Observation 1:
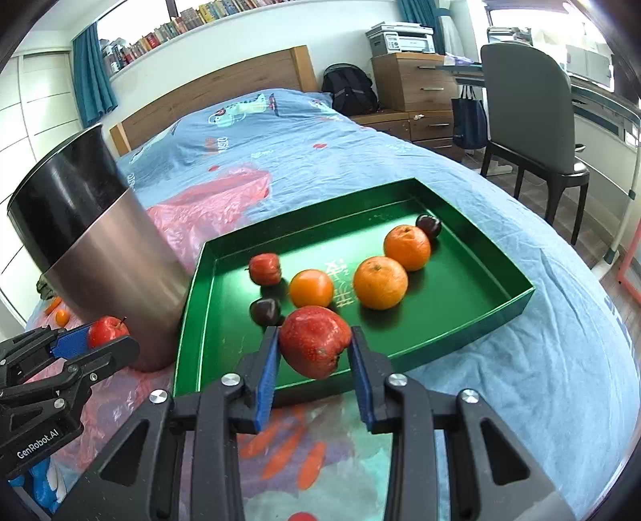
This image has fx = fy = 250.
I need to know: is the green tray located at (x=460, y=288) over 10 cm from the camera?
Yes.
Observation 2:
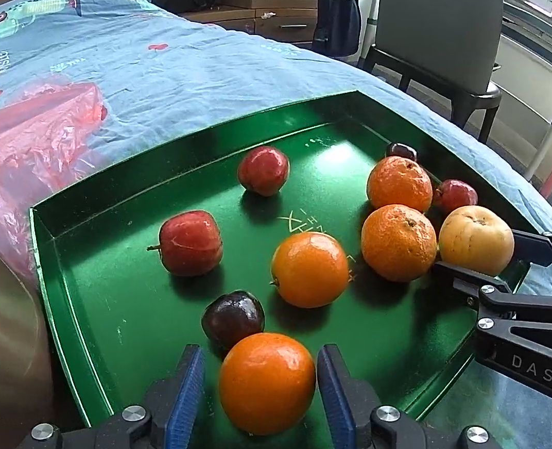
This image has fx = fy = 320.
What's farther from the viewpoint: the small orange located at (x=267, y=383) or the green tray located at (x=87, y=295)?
The green tray is the more distant one.
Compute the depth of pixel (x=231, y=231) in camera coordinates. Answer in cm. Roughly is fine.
Its depth is about 20 cm.
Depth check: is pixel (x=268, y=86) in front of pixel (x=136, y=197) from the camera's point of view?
No.
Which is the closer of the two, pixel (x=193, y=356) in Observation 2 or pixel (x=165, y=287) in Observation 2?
Closer: pixel (x=193, y=356) in Observation 2
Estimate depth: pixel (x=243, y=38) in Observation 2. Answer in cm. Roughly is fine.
Its depth is about 56 cm.
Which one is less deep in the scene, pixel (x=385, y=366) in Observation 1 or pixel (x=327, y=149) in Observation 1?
The closer one is pixel (x=385, y=366) in Observation 1.
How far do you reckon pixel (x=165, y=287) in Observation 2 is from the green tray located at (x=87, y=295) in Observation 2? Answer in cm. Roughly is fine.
5 cm or so.
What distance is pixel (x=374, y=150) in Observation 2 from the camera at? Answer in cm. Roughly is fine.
I'd estimate 27 cm.
